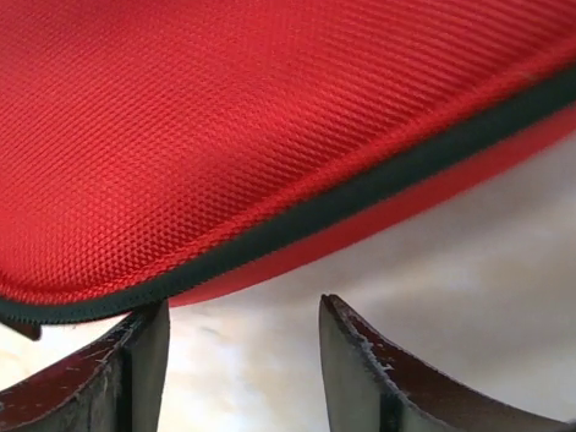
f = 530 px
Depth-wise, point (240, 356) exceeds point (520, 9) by 9.1 cm.
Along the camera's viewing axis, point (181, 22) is 13.6 cm out.
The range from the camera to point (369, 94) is 11.9 cm.
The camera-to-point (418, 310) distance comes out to 19.3 cm.
